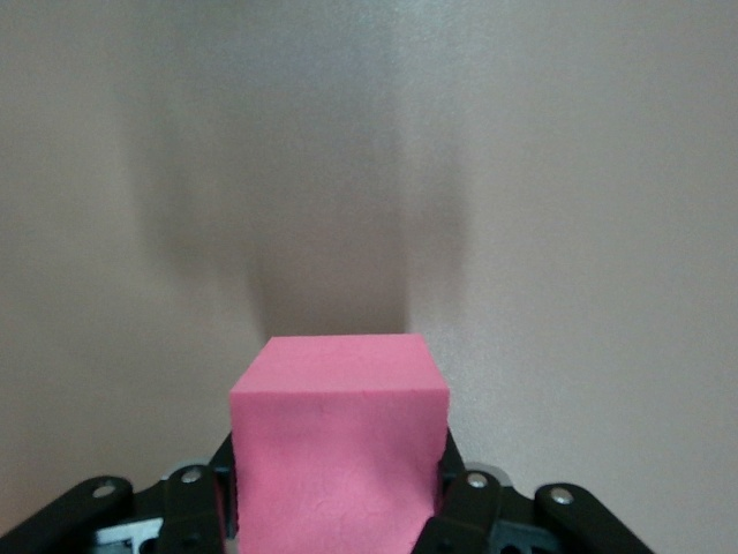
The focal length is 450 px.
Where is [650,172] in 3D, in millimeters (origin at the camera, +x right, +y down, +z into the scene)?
(120, -47, 191)

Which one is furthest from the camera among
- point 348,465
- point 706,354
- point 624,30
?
point 706,354

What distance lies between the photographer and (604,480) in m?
0.219

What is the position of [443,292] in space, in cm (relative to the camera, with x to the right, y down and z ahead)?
(3.2, 0.5, 20.4)

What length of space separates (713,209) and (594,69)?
0.264 ft

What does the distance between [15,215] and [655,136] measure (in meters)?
0.285

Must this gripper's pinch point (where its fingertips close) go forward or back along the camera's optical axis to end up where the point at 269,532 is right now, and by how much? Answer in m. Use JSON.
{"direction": "back", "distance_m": 0.041}

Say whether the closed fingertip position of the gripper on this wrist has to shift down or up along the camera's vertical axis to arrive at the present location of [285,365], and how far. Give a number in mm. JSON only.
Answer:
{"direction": "up", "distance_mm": 37}

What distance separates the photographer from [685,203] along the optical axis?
19.3 cm

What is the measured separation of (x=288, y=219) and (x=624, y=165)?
0.485 ft

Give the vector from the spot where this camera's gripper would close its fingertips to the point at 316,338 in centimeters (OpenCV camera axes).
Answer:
(-1.1, -4.1, 0.3)

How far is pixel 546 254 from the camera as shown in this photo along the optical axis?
0.200m

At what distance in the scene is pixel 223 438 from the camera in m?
0.221

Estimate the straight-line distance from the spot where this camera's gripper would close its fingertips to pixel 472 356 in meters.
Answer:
0.078

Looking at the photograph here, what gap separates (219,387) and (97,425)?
0.067 meters

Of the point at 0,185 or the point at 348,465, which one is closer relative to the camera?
the point at 348,465

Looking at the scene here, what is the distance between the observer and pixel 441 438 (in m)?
0.121

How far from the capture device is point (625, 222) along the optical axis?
196 mm

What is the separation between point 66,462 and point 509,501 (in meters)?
0.225

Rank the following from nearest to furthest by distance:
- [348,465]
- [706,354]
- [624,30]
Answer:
[348,465] < [624,30] < [706,354]

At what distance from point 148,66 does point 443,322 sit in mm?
171

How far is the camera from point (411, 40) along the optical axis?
7.26 inches

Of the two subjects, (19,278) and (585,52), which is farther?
(19,278)

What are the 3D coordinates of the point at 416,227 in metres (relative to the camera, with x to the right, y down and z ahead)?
(0.020, -0.024, 0.199)

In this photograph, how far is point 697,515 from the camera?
22.1 cm

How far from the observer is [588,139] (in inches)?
7.47
